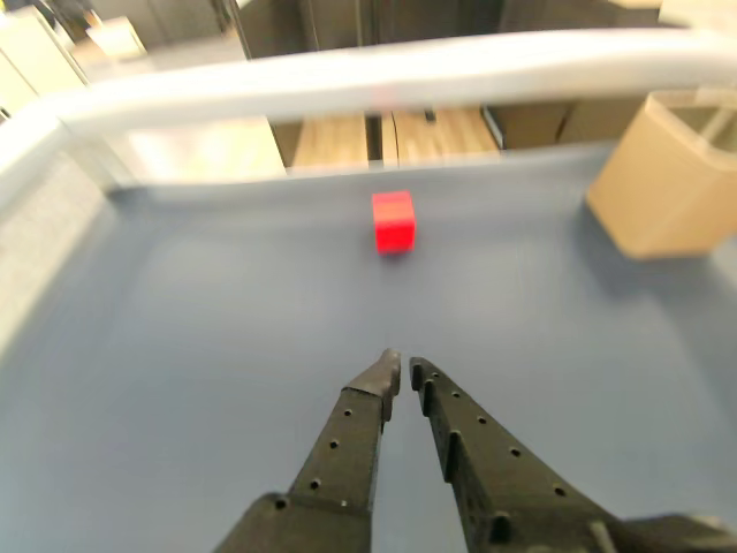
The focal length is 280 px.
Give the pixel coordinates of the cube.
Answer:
(392, 220)

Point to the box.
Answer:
[674,173]

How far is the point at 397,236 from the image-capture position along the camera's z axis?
14.69 inches

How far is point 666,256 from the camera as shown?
0.342 metres

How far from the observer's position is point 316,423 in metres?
0.280
